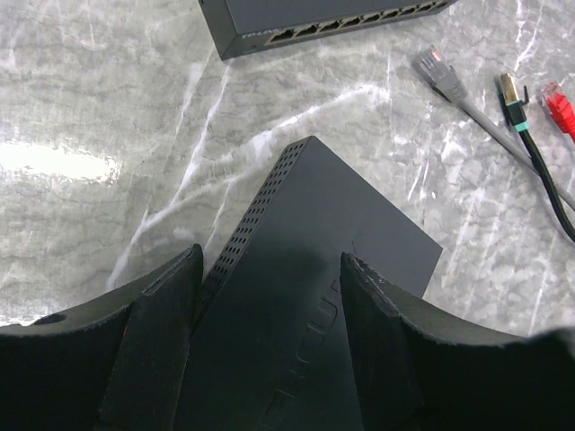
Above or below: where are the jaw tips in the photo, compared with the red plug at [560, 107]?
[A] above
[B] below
[B]
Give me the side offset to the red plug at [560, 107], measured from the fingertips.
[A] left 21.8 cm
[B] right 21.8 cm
[B]
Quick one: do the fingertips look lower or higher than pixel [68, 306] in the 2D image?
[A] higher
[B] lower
[A]
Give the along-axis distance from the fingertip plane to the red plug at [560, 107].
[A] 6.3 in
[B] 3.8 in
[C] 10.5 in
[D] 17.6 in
[A]
